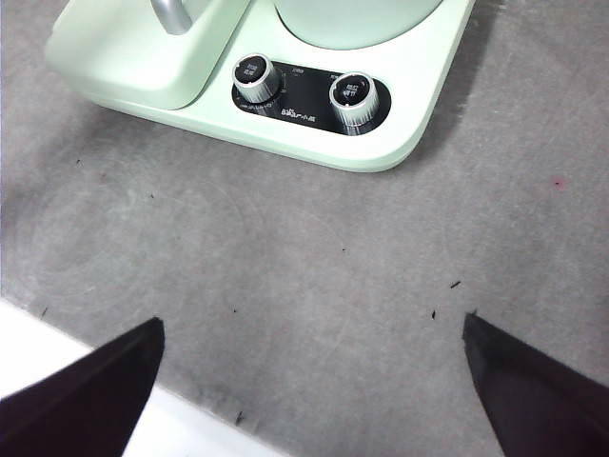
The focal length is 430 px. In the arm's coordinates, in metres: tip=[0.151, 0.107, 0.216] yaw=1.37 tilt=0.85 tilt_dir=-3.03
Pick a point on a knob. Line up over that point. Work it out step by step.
Knob: at (254, 75)
Spot straight below the gripper: (405, 385)
Offset right in the picture ≈ -0.086 m
Offset up in the picture ≈ 0.218 m
Picture right, in the arm's axes = (cos(yaw), sin(yaw)) = (cos(1.37), sin(1.37)) = (0.199, 0.980)
Picture up, in the arm's axes = (-sin(yaw), cos(yaw)) = (-0.980, 0.199)
Move = offset right · picture right + offset up · picture up = -0.086 · (0.199, 0.980) + 0.218 · (-0.980, 0.199) = (-0.231, -0.041) m
Target = tip + move = (0.151, 0.107) + (-0.231, -0.041) = (-0.080, 0.066) m
Length of the move = √((-0.231)² + (-0.041)²) = 0.235 m
Lined up before the move (within 0.02 m)? 0.235 ≥ 0.02, so no
